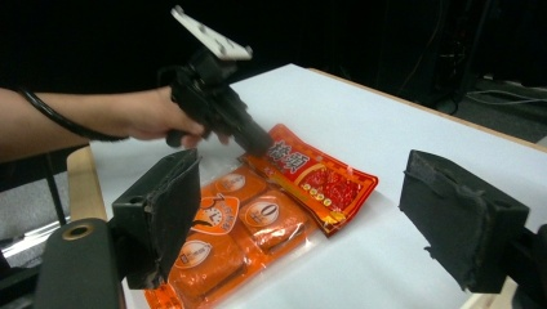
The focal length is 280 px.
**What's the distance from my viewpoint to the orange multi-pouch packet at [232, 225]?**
0.292 meters

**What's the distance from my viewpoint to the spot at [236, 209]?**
0.309 meters

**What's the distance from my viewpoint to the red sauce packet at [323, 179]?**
0.343 meters

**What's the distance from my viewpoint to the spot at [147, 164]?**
0.435 meters

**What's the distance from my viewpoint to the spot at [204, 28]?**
0.325 meters

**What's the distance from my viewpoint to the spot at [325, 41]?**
1.562 meters

